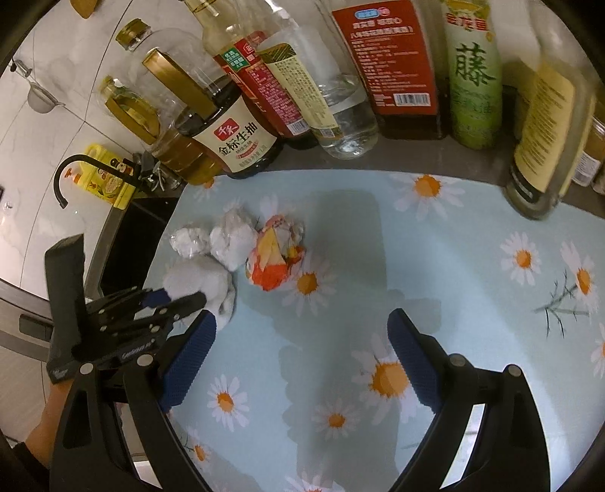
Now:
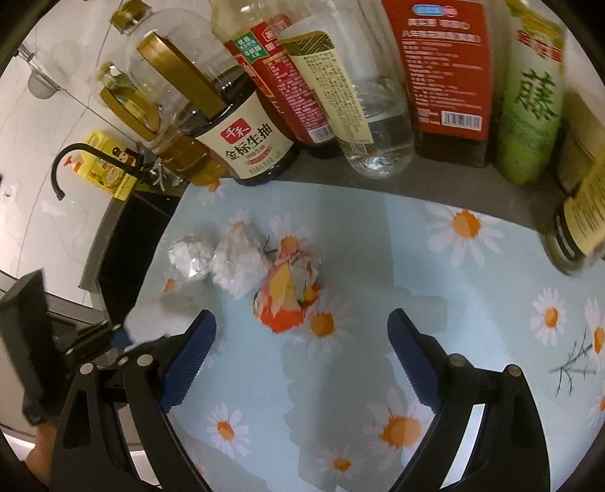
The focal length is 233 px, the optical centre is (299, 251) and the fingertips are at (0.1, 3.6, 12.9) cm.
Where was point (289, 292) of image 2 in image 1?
[274, 248]
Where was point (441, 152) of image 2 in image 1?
[402, 131]
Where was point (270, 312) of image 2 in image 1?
[259, 268]
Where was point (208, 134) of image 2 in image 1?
[203, 133]
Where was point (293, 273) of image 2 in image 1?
[276, 233]
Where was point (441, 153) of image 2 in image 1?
[402, 132]
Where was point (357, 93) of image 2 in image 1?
[319, 88]
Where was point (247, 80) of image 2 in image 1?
[233, 86]
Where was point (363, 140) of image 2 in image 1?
[330, 125]
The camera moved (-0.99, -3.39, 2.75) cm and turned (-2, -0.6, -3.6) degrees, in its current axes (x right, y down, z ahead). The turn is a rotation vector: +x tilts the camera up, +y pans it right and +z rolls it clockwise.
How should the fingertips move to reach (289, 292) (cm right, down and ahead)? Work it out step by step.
In image 1: (274, 248)
Lens distortion: small
With the camera's turn undone = (274, 248) rotated by (2, 0.6, 3.6) degrees = (277, 238)
Disparity in y = 238 - 292 = -54 px
Pixels from centre = 238 - 251 = -13 px
Depth = (focal length * move down - pixels from centre * move ahead) / disparity = (233 * (-3.39) - (-13) * 2.75) / (-54) = (-789.87 - (-35.75)) / (-54) = -754.12 / (-54) = 14.0 cm
Right of the camera = (x - centre x) * depth / focal length = (289 - 299) * 14.0 / 233 = -0.6 cm
Down from the camera = (y - centre y) * depth / focal length = (292 - 251) * 14.0 / 233 = 2.5 cm
From the fingertips = (right, down, depth) - fingertips = (-0.6, 2.5, 14.0) - (0.1, 3.6, 12.9) = (-0.7, -1.1, 1.1) cm
Between the fingers? maybe
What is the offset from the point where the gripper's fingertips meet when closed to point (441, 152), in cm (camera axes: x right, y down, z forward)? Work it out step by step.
In image 1: (402, 131)
Lens distortion: too large to triangulate
Depth by eye ≈ 15.5 cm
Right of the camera ≈ 11.9 cm
Down from the camera ≈ -8.2 cm
From the fingertips = (right, down, depth) - fingertips = (11.9, -8.2, 15.5) - (0.1, 3.6, 12.9) = (11.8, -11.8, 2.6) cm
Between the fingers? no
